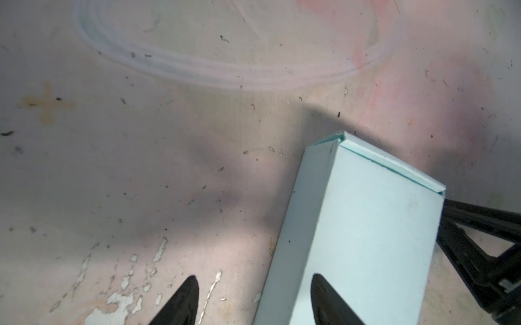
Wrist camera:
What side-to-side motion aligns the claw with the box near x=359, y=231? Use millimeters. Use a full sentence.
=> For the fingers to line up with the box near x=359, y=231, the hand should shift 72 millimeters right.
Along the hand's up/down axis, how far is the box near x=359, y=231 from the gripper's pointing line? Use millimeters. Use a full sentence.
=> According to the wrist camera, the box near x=359, y=231 sits relative to the claw's center line at 2 millimeters up.
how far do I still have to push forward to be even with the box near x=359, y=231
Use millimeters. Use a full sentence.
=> Counting only the direction the gripper points, the box near x=359, y=231 is ahead of the jaw tips by 32 millimeters.
